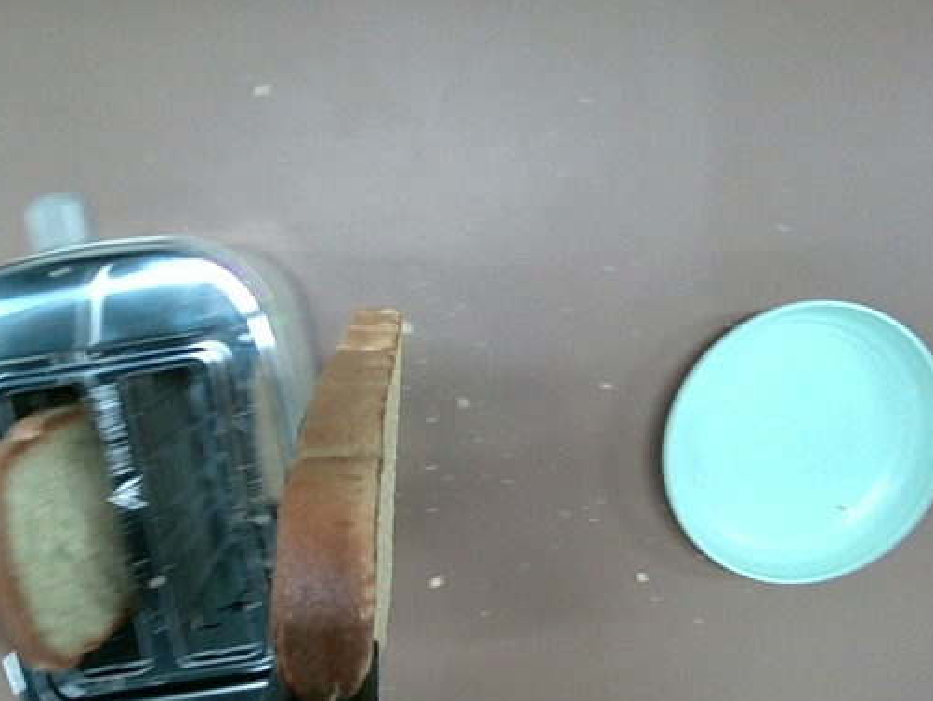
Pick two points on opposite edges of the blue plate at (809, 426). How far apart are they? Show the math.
True size ≈ 19.9 cm
Opposite edges: (808, 302), (808, 581)
Size in the image = 581 - 302 = 279 px
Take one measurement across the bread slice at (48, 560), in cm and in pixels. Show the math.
True size ≈ 10.6 cm
Opposite edges: (16, 422), (73, 665)
Size in the image = √((73 - 16)² + (665 - 422)²) = 250 px
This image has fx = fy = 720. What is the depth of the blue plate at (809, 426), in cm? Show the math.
Distance = focal length · true size / size in the image = 720 · 19.9 / 279 = 51.4 cm
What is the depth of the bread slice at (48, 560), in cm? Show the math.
Distance = focal length · true size / size in the image = 720 · 10.6 / 250 = 30.5 cm
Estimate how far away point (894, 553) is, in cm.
52.8
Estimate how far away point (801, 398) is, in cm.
49.8
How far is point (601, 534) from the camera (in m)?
0.519
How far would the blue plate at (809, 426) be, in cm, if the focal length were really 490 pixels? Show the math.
Distance = focal length · true size / size in the image = 490 · 19.9 / 279 = 34.9 cm
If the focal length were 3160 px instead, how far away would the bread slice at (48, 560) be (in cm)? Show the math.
Distance = focal length · true size / size in the image = 3160 · 10.6 / 250 = 134.0 cm
